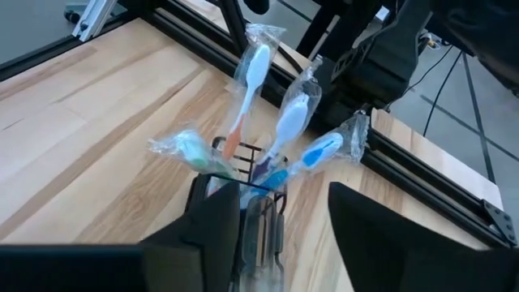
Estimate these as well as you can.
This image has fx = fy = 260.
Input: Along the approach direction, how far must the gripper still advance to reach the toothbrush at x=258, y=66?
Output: 0.104 meters
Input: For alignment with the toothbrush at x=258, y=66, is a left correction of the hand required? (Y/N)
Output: Y
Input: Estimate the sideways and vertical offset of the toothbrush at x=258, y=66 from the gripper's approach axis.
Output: 0.012 meters left, 0.043 meters up
